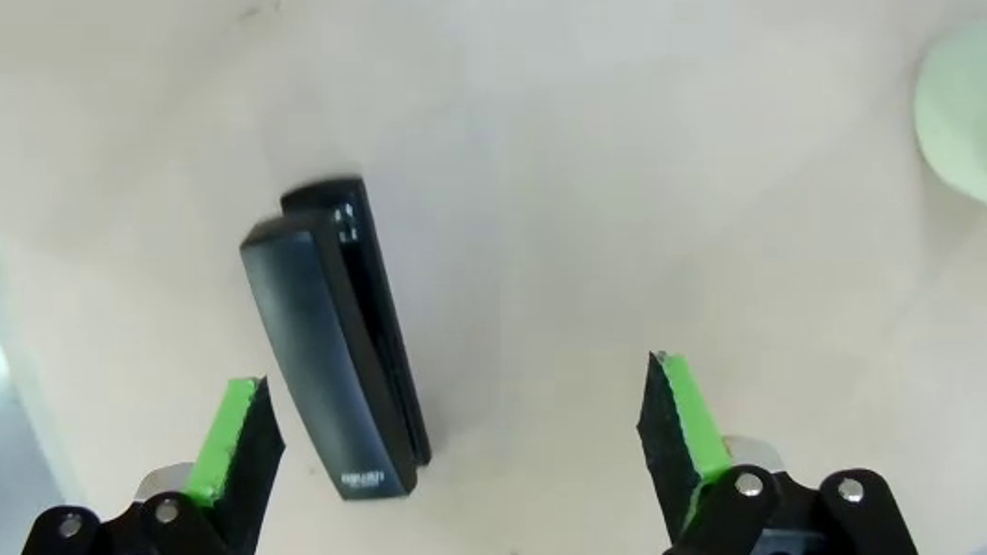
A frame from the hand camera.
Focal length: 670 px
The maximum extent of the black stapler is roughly 12.1 cm.
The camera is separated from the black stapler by 20.6 cm.
